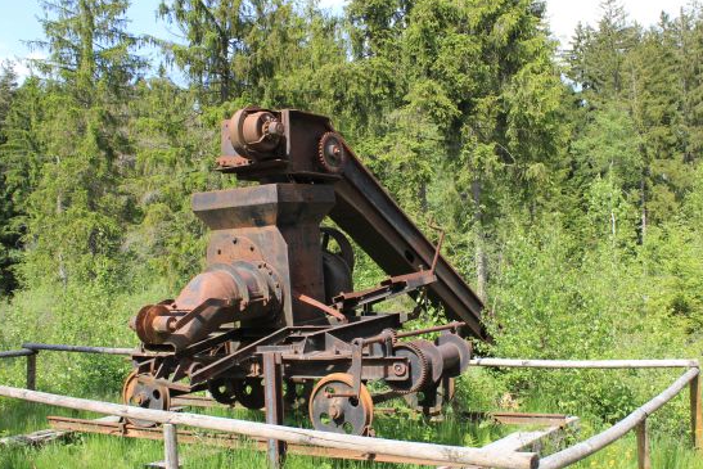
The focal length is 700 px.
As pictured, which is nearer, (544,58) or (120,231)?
(544,58)

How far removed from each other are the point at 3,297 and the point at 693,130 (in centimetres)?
3625

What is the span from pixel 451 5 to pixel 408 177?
438 centimetres

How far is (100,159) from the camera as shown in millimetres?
23180

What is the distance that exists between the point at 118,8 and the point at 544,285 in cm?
2053

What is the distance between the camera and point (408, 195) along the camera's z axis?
17530mm

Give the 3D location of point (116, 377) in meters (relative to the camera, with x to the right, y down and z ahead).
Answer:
(-2.87, 1.74, 8.77)

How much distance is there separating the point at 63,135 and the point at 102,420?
19307 mm

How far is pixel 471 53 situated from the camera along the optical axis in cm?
1710

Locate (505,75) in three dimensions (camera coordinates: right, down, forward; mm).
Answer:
(3959, -4090, 17902)

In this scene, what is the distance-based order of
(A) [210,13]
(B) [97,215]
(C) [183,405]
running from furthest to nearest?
(B) [97,215] > (A) [210,13] > (C) [183,405]

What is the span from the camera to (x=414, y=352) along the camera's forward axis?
498 cm

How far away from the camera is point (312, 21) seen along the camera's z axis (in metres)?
20.2

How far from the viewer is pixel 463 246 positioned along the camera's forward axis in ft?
72.5

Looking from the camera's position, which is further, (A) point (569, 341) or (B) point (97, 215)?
(B) point (97, 215)

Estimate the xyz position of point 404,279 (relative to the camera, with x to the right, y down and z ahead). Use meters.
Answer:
(0.50, 0.43, 6.65)

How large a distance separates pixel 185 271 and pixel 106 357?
822 cm

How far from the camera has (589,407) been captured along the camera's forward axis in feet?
22.8

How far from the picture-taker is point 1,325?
14.7m

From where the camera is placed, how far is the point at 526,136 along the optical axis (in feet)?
58.0

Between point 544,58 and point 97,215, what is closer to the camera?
point 544,58

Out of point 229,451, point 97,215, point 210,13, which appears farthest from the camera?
point 97,215

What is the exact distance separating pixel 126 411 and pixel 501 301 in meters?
5.19
